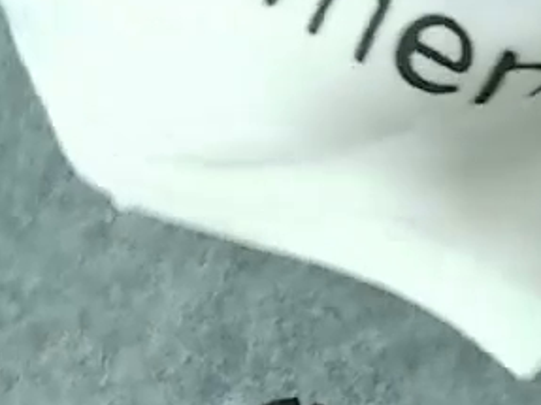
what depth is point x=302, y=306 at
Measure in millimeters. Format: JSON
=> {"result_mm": 193}
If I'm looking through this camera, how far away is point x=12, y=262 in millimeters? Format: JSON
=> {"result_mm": 229}
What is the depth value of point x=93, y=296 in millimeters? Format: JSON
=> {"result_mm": 219}
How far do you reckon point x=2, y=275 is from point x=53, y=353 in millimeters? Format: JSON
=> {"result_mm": 25}
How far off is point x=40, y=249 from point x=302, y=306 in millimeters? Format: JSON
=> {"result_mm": 74}
